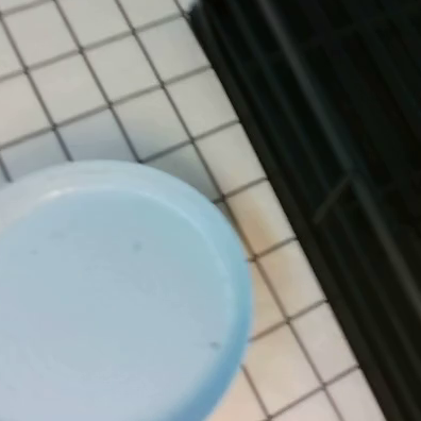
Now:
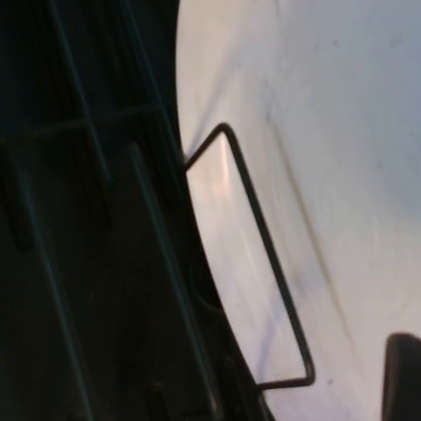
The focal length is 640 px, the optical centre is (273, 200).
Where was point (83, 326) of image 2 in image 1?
out of view
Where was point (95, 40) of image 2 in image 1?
[417, 127]
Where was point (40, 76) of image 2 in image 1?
[394, 153]
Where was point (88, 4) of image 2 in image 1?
[409, 106]
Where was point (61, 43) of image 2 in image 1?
[400, 131]
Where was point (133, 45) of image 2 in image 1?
out of view
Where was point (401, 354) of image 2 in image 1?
on the gripper
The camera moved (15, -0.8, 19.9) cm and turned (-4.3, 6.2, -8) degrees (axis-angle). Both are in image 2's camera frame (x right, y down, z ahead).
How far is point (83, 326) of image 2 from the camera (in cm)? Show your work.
Same point in image 1: out of view, so can't triangulate
Estimated depth ≈ 27.4 cm
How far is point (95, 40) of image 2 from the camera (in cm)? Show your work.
Same point in image 1: (417, 127)
Lens distortion: small
Without the rotation = (417, 127) rotated by (4.3, -6.2, 8) degrees = (359, 96)
Disparity in x = 359 − 95 = 264 px
Pixels from centre = 359 − 273 = 86 px
Depth = (focal length × move right − pixels from centre × move ahead) ÷ disparity = (640 × 15 − 86 × 19.9) ÷ 264 = (9600 − 1711.4) ÷ 264 = 7888.6 ÷ 264 = 29.9 cm
